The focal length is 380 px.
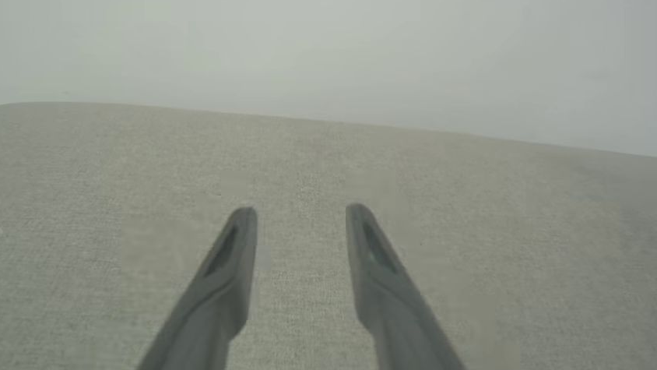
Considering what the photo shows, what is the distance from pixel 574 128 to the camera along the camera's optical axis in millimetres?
733

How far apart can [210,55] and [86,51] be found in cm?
20.3

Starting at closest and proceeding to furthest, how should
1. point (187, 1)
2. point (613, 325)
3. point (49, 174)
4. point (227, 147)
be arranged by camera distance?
point (613, 325), point (49, 174), point (227, 147), point (187, 1)

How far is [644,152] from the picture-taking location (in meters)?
0.77

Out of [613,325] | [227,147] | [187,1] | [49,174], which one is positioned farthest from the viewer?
[187,1]

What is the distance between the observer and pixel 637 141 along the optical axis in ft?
2.48

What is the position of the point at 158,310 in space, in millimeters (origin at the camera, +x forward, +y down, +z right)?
(224, 75, -102)

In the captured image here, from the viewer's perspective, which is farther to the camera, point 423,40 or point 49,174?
point 423,40

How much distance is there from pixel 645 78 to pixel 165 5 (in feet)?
2.73

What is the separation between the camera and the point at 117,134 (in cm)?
39.6

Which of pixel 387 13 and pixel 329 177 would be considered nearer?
pixel 329 177

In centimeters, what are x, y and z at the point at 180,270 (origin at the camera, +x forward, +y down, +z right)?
(25.0, 5.7, -9.9)

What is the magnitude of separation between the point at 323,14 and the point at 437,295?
487 mm

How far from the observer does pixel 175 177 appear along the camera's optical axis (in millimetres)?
337

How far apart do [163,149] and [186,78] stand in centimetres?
31.2

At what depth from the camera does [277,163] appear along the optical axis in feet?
1.24

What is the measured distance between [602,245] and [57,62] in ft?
2.58

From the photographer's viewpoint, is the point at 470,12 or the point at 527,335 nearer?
the point at 527,335

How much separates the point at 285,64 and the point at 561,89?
0.49m

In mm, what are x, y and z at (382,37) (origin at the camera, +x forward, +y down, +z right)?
(621, -239, 87)

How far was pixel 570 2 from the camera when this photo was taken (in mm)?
607

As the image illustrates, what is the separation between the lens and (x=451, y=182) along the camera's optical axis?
1.260ft

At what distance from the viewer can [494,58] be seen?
651 mm
